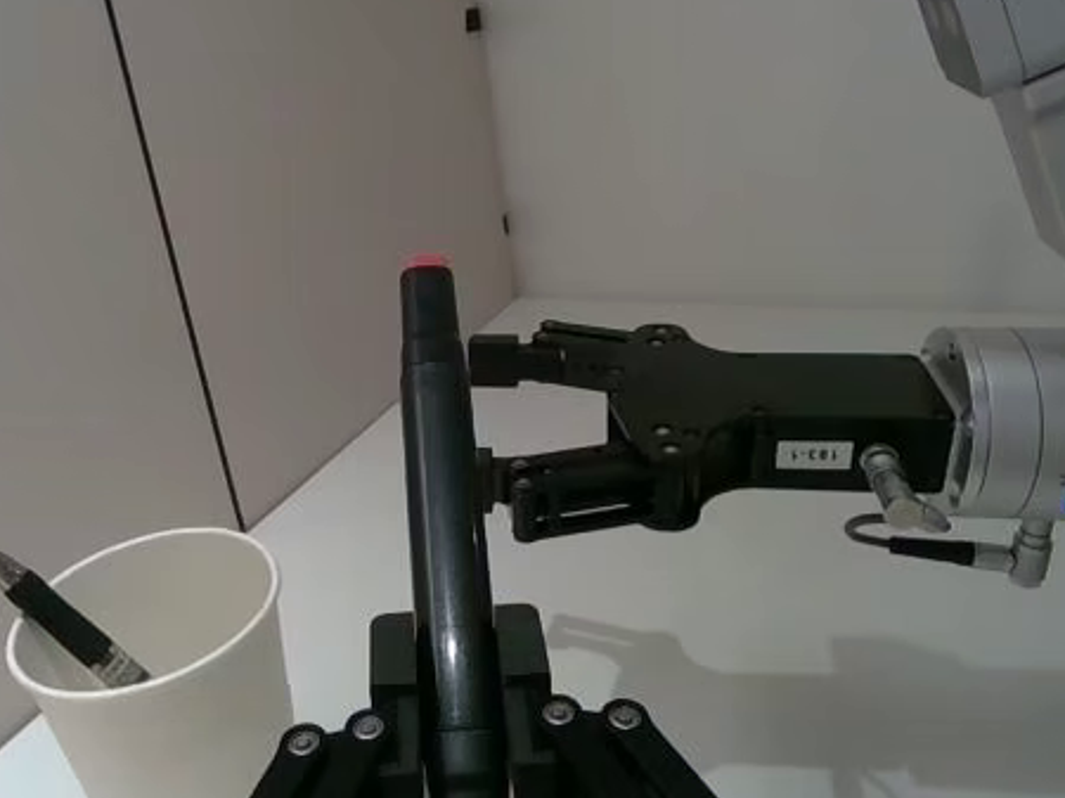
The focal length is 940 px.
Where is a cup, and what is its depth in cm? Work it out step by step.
Pixel: (169, 709)
Edge pixels: (72, 768), (283, 643)
Span in the image = √((283 − 72)² + (768 − 643)²) = 245 px
Real span ≈ 7.5 cm
Distance = focal length × real span / span in the image = 940 × 7.5 / 245 = 28.8 cm
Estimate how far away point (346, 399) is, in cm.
65.0
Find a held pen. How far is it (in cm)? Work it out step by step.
Pixel: (436, 484)
Edge pixels: (411, 551), (484, 544)
Span in the image = √((484 − 411)² + (551 − 544)²) = 73 px
Real span ≈ 1.3 cm
Distance = focal length × real span / span in the image = 940 × 1.3 / 73 = 16.7 cm
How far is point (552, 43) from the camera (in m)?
0.745
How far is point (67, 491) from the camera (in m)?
0.447
